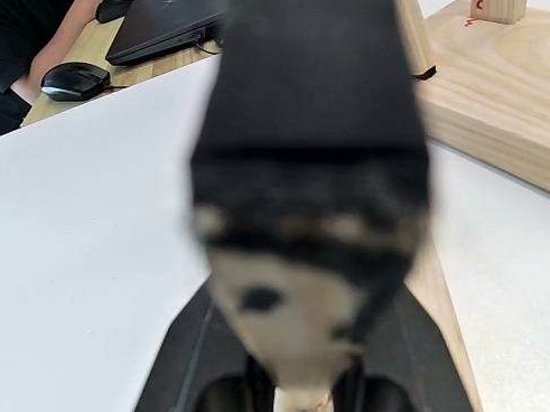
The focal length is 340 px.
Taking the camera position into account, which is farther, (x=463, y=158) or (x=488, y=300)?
(x=463, y=158)

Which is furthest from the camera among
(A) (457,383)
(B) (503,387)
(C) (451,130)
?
(C) (451,130)

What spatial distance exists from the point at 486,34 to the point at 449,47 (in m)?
0.028

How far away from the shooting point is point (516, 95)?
0.633 ft

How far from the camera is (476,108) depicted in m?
0.197

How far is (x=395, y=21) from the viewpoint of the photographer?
0.141 ft

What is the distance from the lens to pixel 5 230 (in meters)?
0.329

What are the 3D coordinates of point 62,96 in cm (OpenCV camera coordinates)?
(-29.4, -15.1, 50.6)

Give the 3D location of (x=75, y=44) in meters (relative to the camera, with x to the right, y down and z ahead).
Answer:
(-0.409, -0.333, 0.752)

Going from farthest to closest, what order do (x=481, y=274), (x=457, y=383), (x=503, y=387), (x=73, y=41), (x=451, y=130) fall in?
1. (x=73, y=41)
2. (x=451, y=130)
3. (x=481, y=274)
4. (x=503, y=387)
5. (x=457, y=383)

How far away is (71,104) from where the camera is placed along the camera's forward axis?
501 millimetres

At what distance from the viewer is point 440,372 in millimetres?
54

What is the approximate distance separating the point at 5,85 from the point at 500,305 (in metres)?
0.997

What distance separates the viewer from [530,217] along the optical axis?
16.8 centimetres

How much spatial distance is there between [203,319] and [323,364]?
0.080 feet

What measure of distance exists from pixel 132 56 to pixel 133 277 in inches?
16.09

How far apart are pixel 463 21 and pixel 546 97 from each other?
120 mm

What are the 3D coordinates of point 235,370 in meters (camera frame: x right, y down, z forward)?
(-0.006, 0.027, 0.057)

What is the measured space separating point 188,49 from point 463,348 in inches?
19.94

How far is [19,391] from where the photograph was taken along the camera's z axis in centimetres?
20.3

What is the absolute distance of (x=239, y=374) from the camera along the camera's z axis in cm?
5.6

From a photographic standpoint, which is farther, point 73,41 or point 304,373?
point 73,41

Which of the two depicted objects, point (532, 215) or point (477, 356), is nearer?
point (477, 356)
